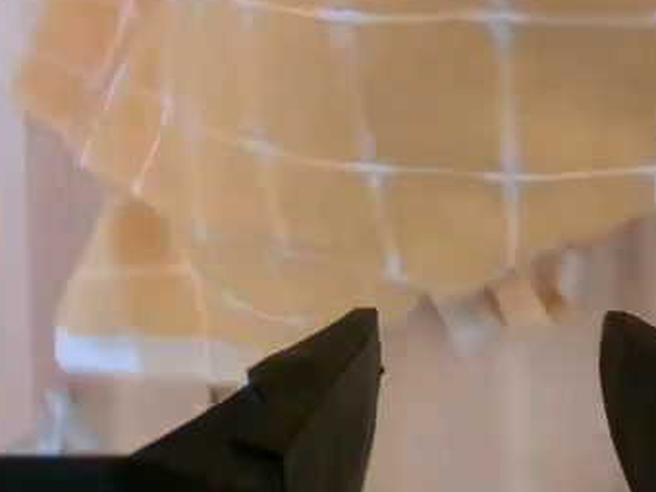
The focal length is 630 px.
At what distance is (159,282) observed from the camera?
27.4 cm

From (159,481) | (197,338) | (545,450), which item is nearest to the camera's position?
(159,481)

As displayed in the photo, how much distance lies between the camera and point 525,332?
23.0cm

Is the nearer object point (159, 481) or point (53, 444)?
point (159, 481)

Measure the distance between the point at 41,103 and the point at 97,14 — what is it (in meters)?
0.047

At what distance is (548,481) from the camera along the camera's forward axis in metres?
0.227

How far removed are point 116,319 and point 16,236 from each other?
0.062 meters

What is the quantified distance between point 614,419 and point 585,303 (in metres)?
0.141

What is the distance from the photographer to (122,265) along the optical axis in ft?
0.923

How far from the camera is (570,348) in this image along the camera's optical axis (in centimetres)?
22.5

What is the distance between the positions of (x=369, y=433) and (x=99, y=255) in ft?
0.710

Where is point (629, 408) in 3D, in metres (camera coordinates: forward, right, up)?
(0.085, 0.043, -0.023)

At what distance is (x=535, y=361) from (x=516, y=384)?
1.2 cm

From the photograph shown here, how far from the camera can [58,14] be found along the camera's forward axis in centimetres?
29.1

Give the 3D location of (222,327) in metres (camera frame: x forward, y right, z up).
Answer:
(0.263, -0.042, -0.033)

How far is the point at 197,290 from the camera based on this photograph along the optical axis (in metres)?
0.266

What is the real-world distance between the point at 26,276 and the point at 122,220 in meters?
0.055

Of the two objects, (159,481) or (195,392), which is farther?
(195,392)

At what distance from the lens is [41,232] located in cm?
29.5

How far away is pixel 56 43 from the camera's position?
0.957ft

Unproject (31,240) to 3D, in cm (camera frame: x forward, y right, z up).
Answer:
(29.7, -13.0, 0.3)

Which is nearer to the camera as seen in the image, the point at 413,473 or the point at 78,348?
the point at 413,473

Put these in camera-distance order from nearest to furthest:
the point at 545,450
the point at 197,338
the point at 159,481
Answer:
the point at 159,481, the point at 545,450, the point at 197,338
